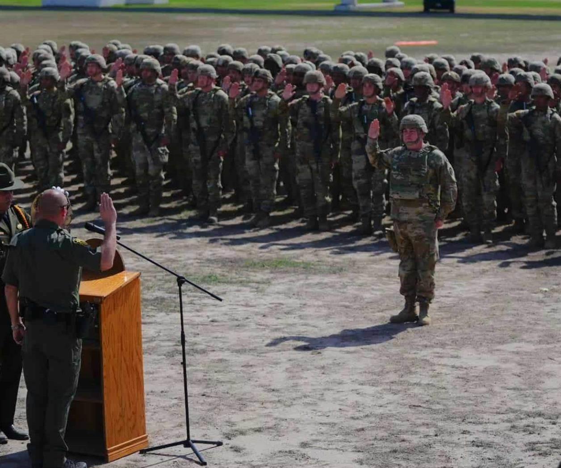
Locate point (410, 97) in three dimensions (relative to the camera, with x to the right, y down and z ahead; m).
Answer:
(1.63, -1.71, 27.16)

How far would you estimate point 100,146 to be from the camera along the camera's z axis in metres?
28.9

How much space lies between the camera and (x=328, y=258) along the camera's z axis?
2450cm

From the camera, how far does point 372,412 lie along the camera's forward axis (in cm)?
1530

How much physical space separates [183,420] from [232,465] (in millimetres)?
1578

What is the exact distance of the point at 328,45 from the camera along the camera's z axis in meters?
70.3

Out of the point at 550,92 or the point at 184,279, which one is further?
the point at 550,92

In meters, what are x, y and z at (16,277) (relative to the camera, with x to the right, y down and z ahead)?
(-1.56, 0.25, 12.81)

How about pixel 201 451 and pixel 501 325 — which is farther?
pixel 501 325

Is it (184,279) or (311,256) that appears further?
(311,256)

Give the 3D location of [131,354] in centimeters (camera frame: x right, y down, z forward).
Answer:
(-95, 77, 1381)

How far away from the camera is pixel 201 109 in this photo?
27.5 m

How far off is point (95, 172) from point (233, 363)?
12087 millimetres

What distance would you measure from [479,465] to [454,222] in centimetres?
1430

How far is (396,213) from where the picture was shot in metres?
19.2

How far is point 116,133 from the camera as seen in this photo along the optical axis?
28.5 meters

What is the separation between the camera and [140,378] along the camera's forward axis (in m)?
14.0

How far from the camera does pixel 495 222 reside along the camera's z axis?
2753 centimetres

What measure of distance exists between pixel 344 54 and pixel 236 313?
11978mm

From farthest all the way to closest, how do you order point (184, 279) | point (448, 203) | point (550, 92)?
point (550, 92) > point (448, 203) > point (184, 279)

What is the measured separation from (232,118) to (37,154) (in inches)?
150

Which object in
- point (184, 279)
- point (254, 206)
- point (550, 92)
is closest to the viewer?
point (184, 279)

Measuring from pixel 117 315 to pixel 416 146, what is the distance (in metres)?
6.01
